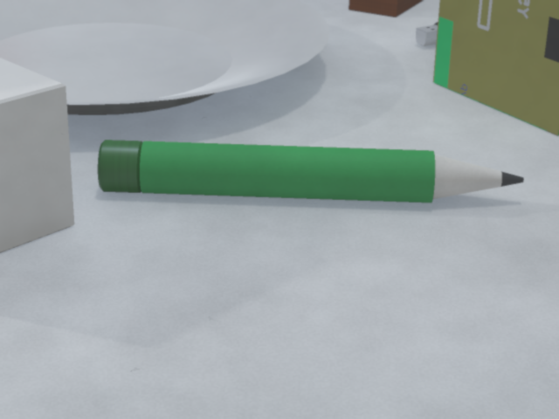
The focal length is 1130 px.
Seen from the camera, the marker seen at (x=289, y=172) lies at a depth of 37.6 cm.
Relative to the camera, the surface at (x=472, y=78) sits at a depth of 47.5 cm.
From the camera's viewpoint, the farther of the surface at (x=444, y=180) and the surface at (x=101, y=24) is the surface at (x=101, y=24).
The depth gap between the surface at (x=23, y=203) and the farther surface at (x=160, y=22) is 21.0 cm.
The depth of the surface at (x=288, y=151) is 37.9 cm.
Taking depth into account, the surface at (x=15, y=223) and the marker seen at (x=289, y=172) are 9.1 cm apart.
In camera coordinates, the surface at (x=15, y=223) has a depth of 34.6 cm.
